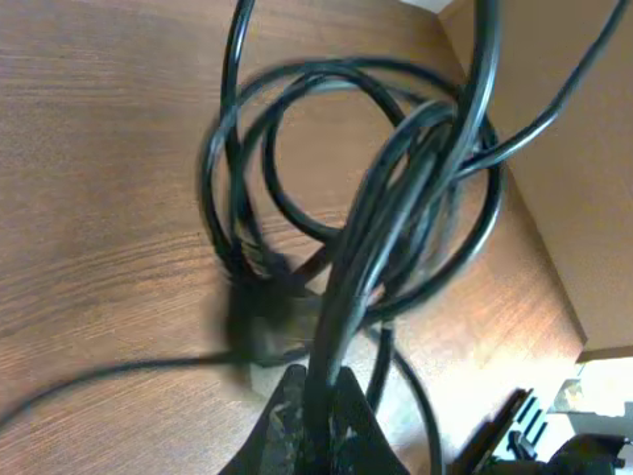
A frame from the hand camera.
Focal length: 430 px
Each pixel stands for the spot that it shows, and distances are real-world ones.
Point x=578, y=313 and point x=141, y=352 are 36 inches apart.
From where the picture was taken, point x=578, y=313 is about 36 inches away.
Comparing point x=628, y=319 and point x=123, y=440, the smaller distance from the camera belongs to point x=123, y=440.
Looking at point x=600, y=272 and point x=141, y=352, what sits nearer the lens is point x=141, y=352.
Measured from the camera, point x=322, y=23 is 26 inches away.
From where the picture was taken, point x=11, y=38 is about 14 inches away.
